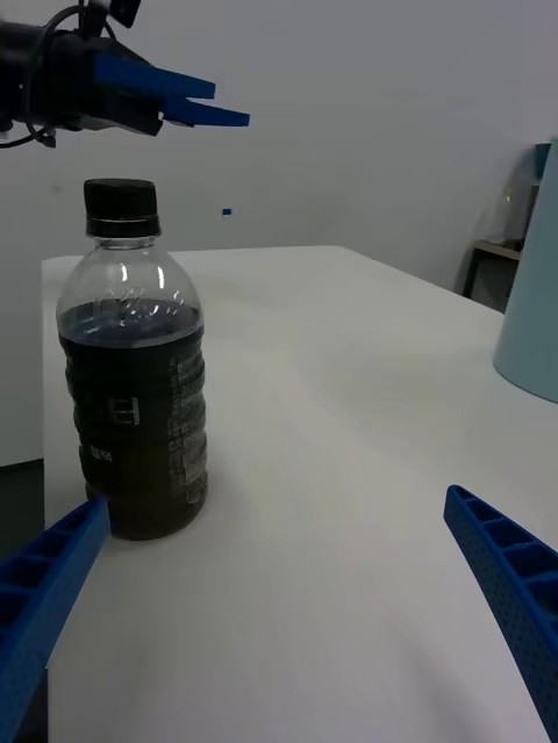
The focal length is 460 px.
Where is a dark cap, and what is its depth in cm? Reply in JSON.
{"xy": [109, 207], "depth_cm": 18.8}
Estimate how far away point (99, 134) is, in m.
1.182
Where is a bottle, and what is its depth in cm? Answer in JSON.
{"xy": [130, 333], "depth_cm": 19.7}
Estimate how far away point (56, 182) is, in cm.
119.3
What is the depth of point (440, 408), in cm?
40.4
